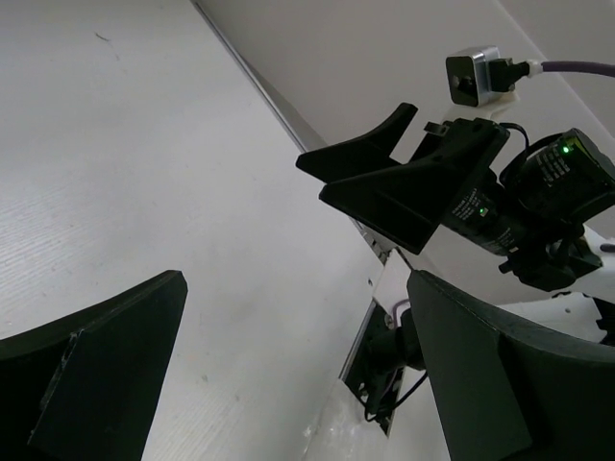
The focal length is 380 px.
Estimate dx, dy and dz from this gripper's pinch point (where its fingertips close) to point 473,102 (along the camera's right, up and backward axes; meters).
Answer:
(0.135, 0.122, -0.147)

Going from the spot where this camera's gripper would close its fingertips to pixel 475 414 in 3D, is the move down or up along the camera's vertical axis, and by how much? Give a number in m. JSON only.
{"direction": "down", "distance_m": 0.027}

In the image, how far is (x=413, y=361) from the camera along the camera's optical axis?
0.55 meters

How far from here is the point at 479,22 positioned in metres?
0.65

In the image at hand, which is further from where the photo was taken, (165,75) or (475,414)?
(165,75)

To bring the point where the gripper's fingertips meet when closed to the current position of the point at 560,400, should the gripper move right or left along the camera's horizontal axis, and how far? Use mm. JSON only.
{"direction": "right", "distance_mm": 46}

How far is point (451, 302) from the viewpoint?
4.09 inches

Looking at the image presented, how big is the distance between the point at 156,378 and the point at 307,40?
2.537ft

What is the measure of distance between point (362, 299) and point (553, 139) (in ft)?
1.47

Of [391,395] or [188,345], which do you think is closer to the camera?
[188,345]

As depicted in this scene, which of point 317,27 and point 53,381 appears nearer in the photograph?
point 53,381

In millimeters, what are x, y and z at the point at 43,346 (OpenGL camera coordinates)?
(-53, -22, -75)

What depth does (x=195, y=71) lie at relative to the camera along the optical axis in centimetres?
61.8

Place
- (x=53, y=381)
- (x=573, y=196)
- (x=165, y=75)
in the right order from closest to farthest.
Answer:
1. (x=53, y=381)
2. (x=573, y=196)
3. (x=165, y=75)

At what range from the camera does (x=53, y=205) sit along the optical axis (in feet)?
1.19

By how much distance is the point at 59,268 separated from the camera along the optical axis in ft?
1.12

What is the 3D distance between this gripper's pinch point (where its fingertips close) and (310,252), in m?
0.48

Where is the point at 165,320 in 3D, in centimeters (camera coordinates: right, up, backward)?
(-4.9, -2.9, -12.8)

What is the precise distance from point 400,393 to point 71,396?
0.64 metres

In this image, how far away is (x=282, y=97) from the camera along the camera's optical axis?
821mm

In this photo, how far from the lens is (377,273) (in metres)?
0.77

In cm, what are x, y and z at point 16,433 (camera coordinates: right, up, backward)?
(-5.2, -3.5, -6.6)

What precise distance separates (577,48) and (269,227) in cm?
57.5

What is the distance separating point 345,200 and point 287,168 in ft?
1.49

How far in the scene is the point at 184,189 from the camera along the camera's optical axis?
492mm

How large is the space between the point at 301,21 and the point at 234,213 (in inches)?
17.81

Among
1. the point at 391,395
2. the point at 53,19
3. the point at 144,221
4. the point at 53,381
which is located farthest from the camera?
the point at 391,395
